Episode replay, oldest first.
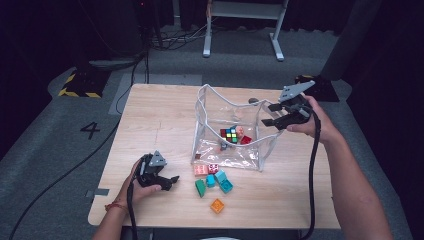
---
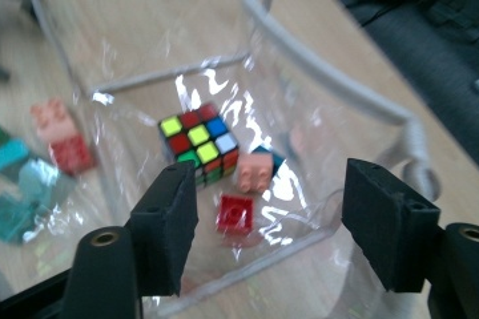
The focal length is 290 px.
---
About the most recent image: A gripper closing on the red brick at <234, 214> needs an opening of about 3.2cm.
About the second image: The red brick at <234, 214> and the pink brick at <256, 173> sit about 4.4cm from each other.
